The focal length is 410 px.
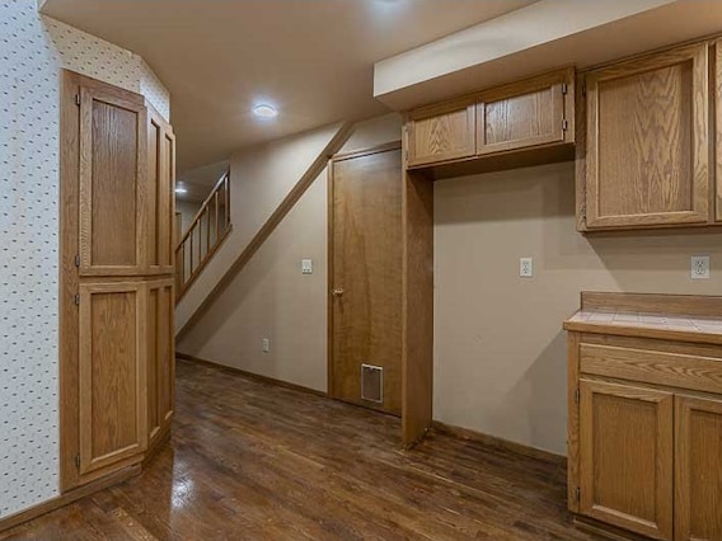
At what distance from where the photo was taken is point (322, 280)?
3.68 metres

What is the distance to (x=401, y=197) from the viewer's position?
3.17 m

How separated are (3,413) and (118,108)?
5.09 ft

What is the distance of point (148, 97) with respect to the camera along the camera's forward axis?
7.71 feet

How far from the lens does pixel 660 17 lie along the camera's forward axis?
5.49 feet

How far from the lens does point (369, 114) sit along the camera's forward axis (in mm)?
3235

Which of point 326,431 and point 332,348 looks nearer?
point 326,431

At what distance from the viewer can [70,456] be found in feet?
6.38

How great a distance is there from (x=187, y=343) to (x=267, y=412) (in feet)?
7.36

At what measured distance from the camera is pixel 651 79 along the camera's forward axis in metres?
1.94

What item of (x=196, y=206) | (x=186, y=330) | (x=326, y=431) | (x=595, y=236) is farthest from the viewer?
(x=196, y=206)

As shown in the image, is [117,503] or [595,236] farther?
[595,236]

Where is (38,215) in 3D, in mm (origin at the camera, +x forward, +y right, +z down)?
(1847, -1498, -256)

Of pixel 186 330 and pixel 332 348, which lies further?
pixel 186 330

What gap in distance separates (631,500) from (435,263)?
1.65m

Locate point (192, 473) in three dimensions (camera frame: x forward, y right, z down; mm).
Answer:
(2272, -949, 1139)

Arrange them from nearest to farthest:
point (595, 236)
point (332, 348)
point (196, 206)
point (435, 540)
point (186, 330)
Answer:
1. point (435, 540)
2. point (595, 236)
3. point (332, 348)
4. point (186, 330)
5. point (196, 206)

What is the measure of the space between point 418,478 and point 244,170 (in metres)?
3.24

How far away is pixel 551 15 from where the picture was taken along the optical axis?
1.84 m

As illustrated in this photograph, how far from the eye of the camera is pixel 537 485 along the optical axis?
7.26 ft

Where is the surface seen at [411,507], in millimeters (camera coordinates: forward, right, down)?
(1999, 239, 1144)

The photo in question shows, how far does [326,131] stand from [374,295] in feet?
4.75

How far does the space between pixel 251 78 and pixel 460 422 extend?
2.65m
